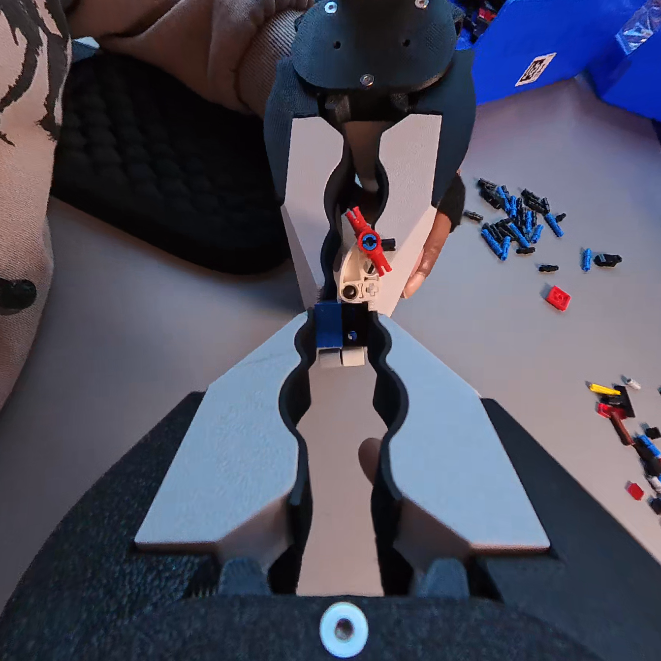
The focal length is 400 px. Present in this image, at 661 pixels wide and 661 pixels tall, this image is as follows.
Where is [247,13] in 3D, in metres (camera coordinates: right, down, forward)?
(-0.047, -0.185, 0.248)

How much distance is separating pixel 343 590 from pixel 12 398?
182 millimetres

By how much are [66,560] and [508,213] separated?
37.2 cm

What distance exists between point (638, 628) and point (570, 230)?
37.9cm

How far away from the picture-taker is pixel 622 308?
326 mm

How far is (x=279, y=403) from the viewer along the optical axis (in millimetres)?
91

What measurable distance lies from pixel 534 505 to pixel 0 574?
0.205 m

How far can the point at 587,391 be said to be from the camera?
0.276m

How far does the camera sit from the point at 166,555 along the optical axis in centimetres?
6.1

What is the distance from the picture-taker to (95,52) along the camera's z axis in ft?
0.948

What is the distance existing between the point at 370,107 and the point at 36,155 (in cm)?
16.7

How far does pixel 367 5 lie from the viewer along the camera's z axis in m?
0.184

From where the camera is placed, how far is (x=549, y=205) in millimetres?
366

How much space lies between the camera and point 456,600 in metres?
0.050

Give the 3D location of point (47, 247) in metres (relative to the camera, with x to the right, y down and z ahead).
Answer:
(-0.148, -0.042, 0.220)

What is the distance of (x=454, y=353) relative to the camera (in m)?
0.265

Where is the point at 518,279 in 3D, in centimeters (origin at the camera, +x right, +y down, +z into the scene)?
(15.1, -3.9, 31.2)

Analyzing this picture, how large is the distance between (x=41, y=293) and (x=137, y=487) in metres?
0.182
